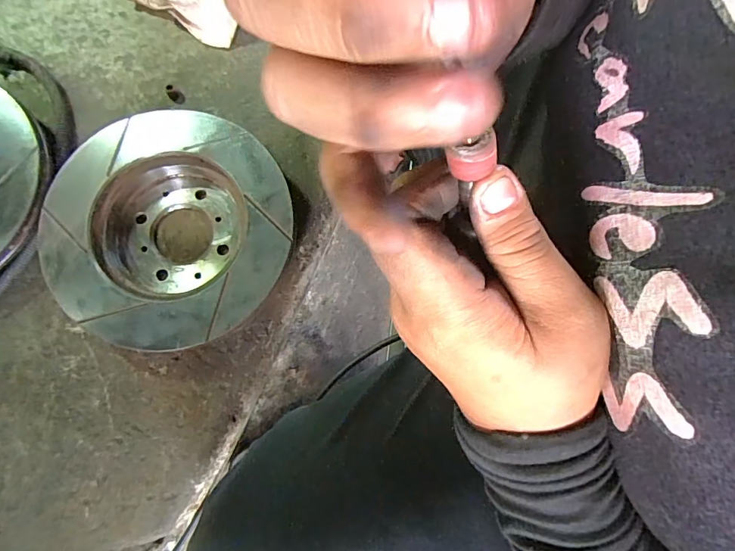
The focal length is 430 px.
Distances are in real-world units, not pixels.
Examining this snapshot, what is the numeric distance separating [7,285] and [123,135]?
8.14 inches

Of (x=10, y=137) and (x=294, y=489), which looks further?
(x=10, y=137)

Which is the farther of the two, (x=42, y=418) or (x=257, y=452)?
(x=42, y=418)

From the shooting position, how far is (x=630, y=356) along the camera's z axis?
14.3 centimetres

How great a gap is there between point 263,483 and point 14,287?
414mm

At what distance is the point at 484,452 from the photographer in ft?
0.559

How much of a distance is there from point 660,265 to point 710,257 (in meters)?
0.013

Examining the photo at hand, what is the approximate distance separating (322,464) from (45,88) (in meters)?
0.570

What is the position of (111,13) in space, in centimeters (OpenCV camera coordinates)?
(-32.2, -33.0, 54.3)

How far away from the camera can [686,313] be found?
0.129 metres

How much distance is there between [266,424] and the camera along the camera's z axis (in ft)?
2.212

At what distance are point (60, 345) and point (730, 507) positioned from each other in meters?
0.550

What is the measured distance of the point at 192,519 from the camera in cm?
45.8

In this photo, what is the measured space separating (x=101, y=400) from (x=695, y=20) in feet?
1.774

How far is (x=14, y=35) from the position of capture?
20.94 inches

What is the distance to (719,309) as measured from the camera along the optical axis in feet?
0.403

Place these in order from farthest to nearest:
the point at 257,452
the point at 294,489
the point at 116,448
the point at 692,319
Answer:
the point at 116,448, the point at 257,452, the point at 294,489, the point at 692,319

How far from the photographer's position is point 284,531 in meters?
0.211

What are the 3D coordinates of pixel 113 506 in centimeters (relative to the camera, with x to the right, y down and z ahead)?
(-25.5, 23.1, 43.1)

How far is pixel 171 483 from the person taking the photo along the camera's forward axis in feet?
1.435

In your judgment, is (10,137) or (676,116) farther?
(10,137)

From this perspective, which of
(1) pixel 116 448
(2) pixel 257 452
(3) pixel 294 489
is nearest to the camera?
(3) pixel 294 489

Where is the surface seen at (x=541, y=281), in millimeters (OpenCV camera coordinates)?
(55, 2, 135)
